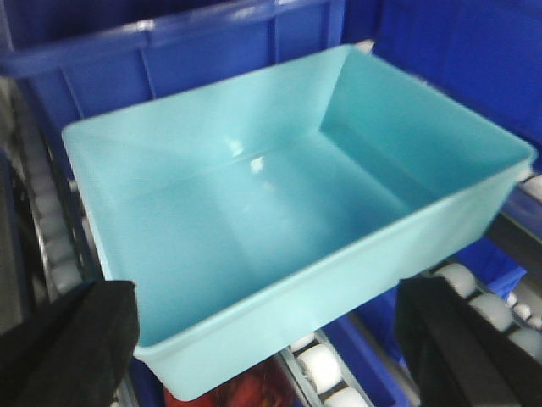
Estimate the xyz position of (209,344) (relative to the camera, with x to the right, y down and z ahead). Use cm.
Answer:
(-3.0, 9.4, 24.7)

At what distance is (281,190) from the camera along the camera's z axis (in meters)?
0.43

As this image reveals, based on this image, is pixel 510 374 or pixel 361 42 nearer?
pixel 510 374

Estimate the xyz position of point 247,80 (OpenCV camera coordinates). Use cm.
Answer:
(-1.3, -10.5, 42.1)

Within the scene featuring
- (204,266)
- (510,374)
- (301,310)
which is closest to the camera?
(510,374)

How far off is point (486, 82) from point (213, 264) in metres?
0.38

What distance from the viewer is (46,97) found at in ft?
1.23

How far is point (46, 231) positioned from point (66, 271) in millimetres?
65

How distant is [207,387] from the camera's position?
289mm

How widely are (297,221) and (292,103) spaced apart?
142 mm

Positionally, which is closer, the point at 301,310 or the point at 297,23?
the point at 301,310

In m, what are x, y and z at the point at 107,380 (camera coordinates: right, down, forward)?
(-0.035, 0.044, 0.096)

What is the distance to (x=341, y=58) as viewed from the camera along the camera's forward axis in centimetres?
45.9

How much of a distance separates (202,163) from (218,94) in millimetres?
77

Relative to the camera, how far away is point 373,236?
10.22 inches

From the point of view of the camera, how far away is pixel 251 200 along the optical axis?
0.42 meters

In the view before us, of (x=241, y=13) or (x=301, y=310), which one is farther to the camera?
(x=241, y=13)

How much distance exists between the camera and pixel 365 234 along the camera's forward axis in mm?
384

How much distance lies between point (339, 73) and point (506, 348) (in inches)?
16.49

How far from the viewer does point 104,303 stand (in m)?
0.10

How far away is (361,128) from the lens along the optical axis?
0.49m

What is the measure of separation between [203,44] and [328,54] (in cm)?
13.4

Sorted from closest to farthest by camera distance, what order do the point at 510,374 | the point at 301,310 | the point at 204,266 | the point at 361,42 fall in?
the point at 510,374 → the point at 301,310 → the point at 204,266 → the point at 361,42
